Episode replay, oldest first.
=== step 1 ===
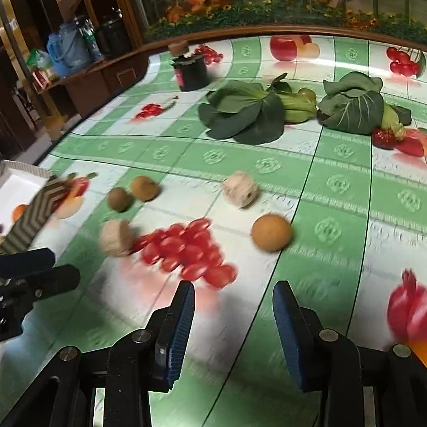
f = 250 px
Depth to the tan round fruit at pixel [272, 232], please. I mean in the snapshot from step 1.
From the lens, the tan round fruit at pixel [272, 232] is about 15.8 centimeters away.
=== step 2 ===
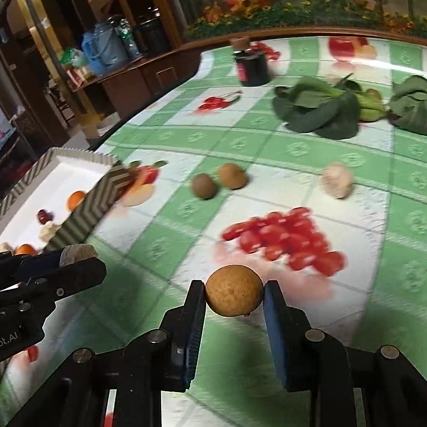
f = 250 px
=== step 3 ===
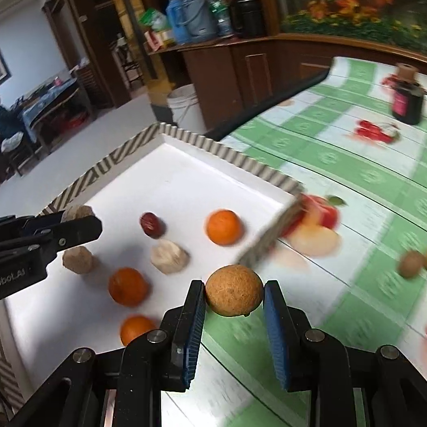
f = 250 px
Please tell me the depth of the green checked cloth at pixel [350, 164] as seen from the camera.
The estimated depth of the green checked cloth at pixel [350, 164] from the camera is 25.8 centimeters.
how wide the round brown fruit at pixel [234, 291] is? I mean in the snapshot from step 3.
The real width of the round brown fruit at pixel [234, 291] is roughly 2.7 centimeters.
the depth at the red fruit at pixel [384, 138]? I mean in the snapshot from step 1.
The camera sees the red fruit at pixel [384, 138] at a depth of 21.5 centimeters.
